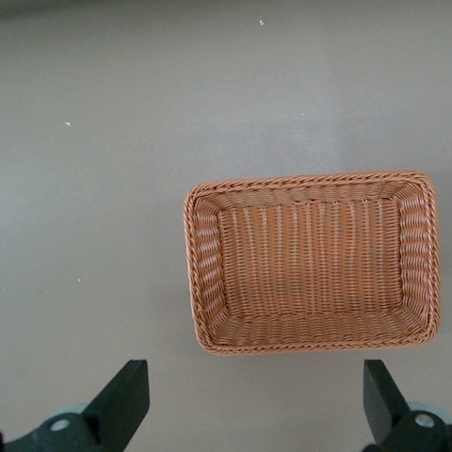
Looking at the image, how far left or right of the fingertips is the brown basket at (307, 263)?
Probably 52 mm to the right.
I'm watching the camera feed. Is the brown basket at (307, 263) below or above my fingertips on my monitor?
The brown basket at (307, 263) appears above the fingertips in the photo.
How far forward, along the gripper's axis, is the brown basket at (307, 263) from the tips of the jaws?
I'd say 390 mm.
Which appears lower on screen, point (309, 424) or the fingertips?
Point (309, 424) is lower in the picture.
